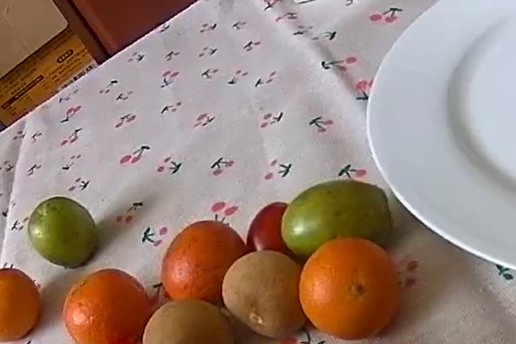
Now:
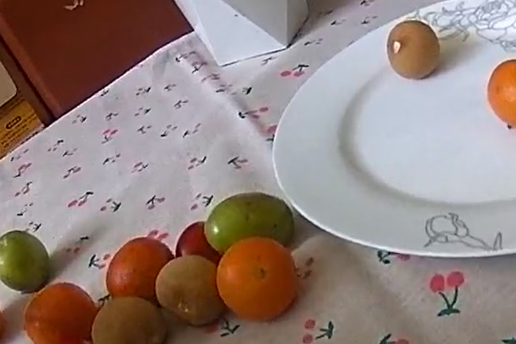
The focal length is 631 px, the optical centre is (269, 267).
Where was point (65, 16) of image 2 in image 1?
out of view
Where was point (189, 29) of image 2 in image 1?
out of view
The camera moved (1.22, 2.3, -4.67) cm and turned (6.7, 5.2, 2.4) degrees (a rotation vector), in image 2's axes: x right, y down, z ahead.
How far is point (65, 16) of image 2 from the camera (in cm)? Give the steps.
Same point in image 1: out of view, so can't triangulate
Estimated depth ≈ 43.5 cm
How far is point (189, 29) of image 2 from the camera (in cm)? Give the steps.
Same point in image 1: out of view, so can't triangulate
Estimated depth ≈ 47.6 cm
